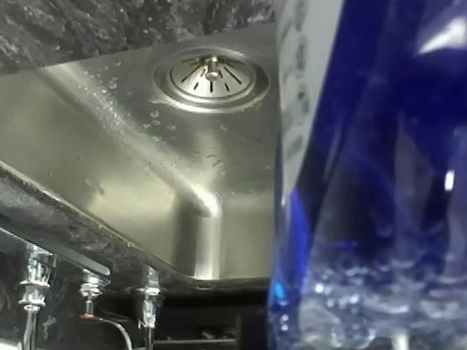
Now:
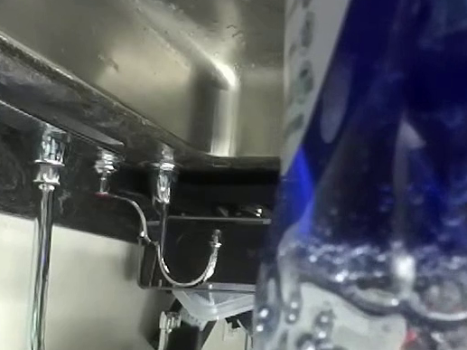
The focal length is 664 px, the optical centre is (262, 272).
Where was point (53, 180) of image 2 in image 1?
[39, 301]
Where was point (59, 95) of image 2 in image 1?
[46, 217]
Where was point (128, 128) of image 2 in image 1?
[114, 251]
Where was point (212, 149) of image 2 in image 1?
[196, 273]
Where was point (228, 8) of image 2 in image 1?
[208, 139]
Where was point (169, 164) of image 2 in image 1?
[154, 288]
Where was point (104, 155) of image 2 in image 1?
[89, 278]
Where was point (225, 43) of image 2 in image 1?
[206, 173]
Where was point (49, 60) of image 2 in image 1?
[37, 182]
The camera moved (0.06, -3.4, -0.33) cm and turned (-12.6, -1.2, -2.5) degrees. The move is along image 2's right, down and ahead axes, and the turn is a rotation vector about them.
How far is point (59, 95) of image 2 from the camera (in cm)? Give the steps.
Same point in image 1: (46, 217)
Lens distortion: small
Corrected for the turn = (46, 217) rotated by (12.6, 1.2, 2.5) degrees = (58, 56)
Parallax in y = 56 − 95 = -39 px
Pixels from centre = 56 − 272 = -216 px
Depth = (focal length × move down − pixels from centre × move ahead) ÷ parallax = (664 × (-3.4) − (-216) × (-0.33)) ÷ (-39) = (-2257.6 − 71.28) ÷ (-39) = -2328.88 ÷ (-39) = 59.7 cm
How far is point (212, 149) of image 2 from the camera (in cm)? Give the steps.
Same point in image 1: (196, 273)
Lens distortion: small
Corrected for the turn = (196, 273) rotated by (12.6, 1.2, 2.5) degrees = (212, 122)
Parallax in y = 122 − 149 = -27 px
Pixels from centre = 122 − 272 = -150 px
Depth = (focal length × move down − pixels from centre × move ahead) ÷ parallax = (664 × (-3.4) − (-150) × (-0.33)) ÷ (-27) = (-2257.6 − 49.5) ÷ (-27) = -2307.1 ÷ (-27) = 85.4 cm
